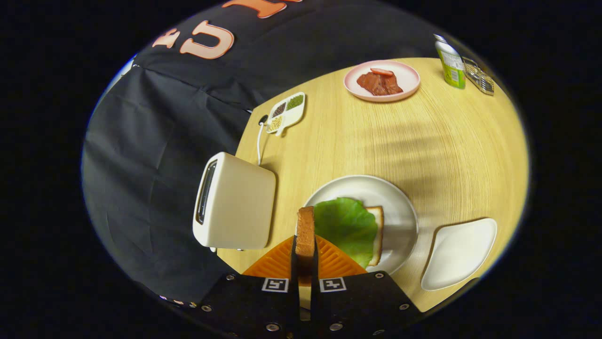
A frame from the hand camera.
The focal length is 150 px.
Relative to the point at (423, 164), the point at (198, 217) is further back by 5.9 cm.
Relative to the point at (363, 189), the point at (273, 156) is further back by 19.5 cm.
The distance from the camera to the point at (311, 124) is 39.1 cm.
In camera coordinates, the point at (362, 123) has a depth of 29.8 cm.
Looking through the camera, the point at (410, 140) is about 22.5 cm away.
